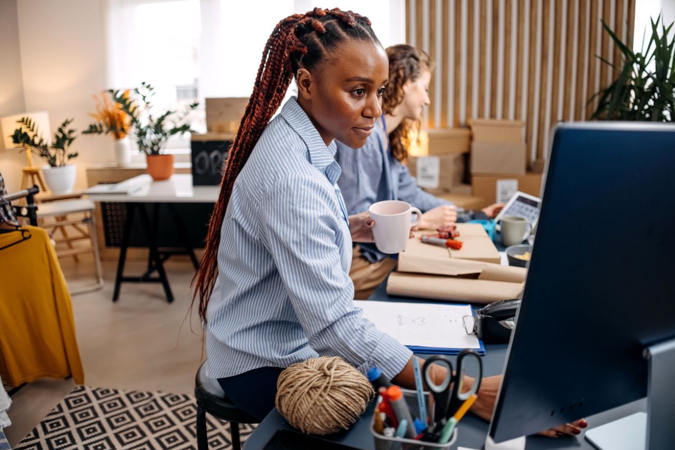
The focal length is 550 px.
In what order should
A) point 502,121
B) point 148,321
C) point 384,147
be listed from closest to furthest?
1. point 384,147
2. point 148,321
3. point 502,121

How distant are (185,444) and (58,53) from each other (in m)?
4.18

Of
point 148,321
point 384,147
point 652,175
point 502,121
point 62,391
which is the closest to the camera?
point 652,175

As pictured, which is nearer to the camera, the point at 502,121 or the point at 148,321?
the point at 148,321

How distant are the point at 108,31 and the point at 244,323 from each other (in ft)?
15.3

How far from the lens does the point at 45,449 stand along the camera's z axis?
2.17 m

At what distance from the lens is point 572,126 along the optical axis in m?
0.50

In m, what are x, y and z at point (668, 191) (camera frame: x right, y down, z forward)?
(0.34, -0.03, 0.56)

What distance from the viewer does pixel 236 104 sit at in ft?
12.1

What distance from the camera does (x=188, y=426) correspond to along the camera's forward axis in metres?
2.30

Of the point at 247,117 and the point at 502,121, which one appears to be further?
the point at 502,121

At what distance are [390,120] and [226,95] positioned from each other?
2.99 metres

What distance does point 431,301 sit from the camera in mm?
1384

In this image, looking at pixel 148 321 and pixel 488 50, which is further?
pixel 488 50

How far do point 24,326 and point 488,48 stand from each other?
12.4 feet

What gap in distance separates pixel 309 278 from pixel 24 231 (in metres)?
1.99

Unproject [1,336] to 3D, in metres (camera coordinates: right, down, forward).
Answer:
(-1.45, 0.48, 2.38)

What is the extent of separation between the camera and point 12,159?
16.3 ft

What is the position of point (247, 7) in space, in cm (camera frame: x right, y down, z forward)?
(-79, -189, 478)

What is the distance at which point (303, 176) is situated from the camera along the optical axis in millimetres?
961

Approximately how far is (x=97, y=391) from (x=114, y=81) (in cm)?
327

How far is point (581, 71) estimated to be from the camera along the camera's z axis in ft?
14.4

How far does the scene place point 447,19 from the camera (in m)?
4.42
